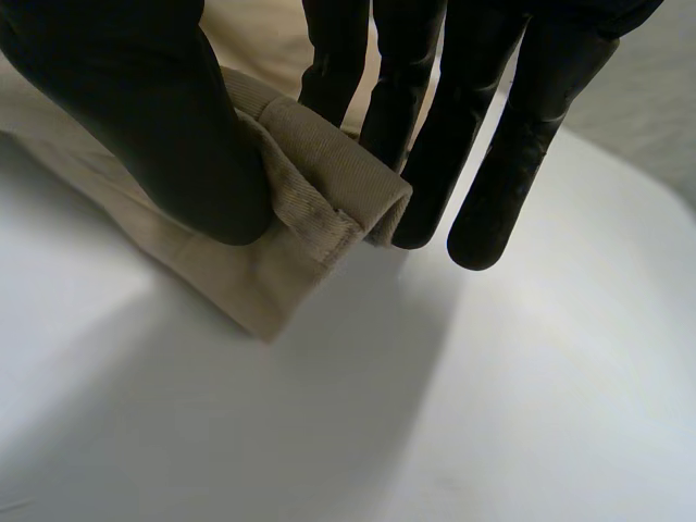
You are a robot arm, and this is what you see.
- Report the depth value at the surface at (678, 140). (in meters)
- 0.598 m from the camera.
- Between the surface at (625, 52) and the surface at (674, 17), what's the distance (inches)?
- I'd say 2.3 in.
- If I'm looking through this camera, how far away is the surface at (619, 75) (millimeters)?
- About 589 mm from the camera.
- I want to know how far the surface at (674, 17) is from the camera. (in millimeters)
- Looks like 540 mm.
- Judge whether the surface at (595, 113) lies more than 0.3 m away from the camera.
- Yep.
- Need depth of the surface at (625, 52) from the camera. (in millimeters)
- Roughly 575 mm from the viewpoint.
